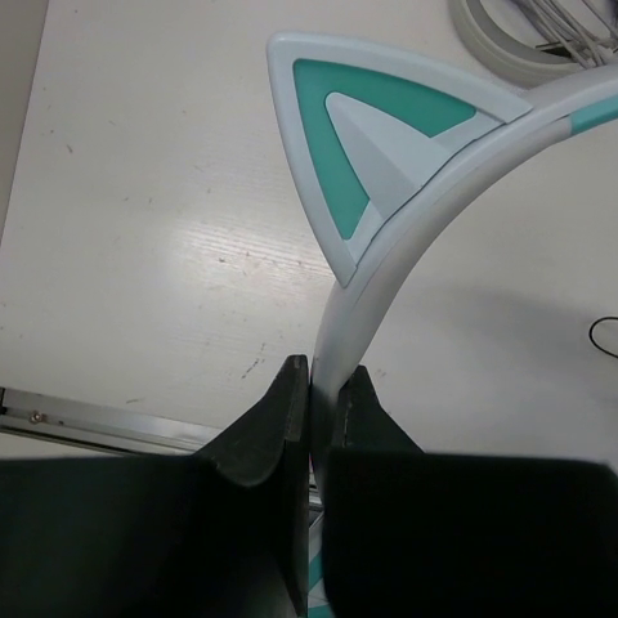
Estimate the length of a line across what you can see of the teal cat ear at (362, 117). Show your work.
Real size ≈ 4.0 cm
Edges: (283, 35), (425, 183)
Apparent size = √((425 - 283)² + (183 - 35)²) = 205 px
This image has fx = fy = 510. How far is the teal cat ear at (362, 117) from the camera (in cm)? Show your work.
Depth = focal length · real size / apparent size = 510 · 4.0 / 205 = 10.0 cm
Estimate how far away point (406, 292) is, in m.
0.494
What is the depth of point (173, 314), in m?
0.487
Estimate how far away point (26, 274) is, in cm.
48.3
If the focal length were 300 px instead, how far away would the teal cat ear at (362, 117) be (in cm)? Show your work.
Depth = focal length · real size / apparent size = 300 · 4.0 / 205 = 5.9 cm
